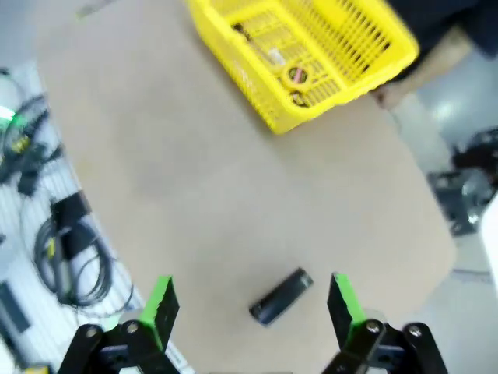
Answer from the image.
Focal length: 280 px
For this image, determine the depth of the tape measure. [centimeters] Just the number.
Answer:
49.9
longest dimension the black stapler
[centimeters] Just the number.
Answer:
11.4
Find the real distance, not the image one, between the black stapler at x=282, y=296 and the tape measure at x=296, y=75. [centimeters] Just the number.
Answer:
39.6
